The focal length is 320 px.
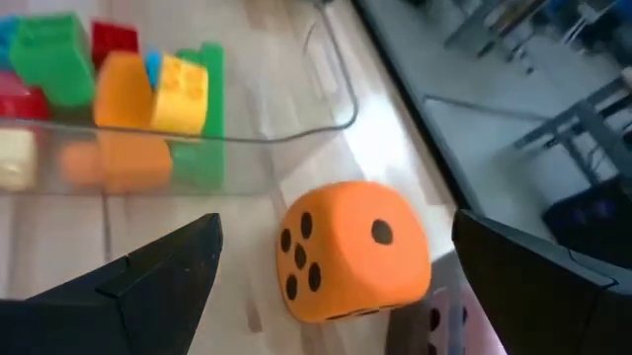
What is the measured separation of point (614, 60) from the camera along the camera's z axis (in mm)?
3441

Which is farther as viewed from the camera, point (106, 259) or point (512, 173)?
point (512, 173)

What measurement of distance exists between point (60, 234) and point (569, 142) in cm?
323.8

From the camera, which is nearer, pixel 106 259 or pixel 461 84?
pixel 106 259

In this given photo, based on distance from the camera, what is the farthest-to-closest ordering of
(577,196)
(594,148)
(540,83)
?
(540,83) > (594,148) > (577,196)

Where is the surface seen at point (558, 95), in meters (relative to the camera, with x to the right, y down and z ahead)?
(2.669, -0.884, 3.468)

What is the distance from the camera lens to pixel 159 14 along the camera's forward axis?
0.318 meters

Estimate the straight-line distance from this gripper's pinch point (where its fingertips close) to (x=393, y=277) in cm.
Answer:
9.9

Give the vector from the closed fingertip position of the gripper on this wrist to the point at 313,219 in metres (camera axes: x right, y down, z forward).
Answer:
(-0.011, 0.009, 0.096)

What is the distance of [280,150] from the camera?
203 millimetres

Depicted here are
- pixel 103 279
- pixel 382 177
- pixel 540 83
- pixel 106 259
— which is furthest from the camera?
pixel 540 83

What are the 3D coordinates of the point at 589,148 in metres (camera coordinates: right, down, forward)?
(2.157, -0.218, 2.491)

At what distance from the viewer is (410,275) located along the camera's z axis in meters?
0.198

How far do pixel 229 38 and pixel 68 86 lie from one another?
199 millimetres

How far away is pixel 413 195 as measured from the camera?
1.246 ft

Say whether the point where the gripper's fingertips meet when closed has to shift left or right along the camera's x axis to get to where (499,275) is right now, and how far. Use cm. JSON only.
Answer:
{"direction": "right", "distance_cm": 3.9}

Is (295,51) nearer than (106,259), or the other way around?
(106,259)

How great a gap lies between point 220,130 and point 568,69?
14.797ft

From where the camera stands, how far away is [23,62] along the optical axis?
16.6cm

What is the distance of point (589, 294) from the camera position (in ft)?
0.198

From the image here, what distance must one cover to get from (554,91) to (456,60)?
1.484m

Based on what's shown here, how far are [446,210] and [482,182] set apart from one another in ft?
6.230

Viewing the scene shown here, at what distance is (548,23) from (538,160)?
6.008ft

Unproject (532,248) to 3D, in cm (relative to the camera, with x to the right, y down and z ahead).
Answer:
(5.2, 1.7, 7.6)

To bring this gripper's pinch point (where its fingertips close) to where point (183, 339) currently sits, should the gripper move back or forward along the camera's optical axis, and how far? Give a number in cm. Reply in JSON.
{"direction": "back", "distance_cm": 2.8}

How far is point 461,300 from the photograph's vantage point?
0.756 ft

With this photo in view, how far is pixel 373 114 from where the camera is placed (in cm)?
41.1
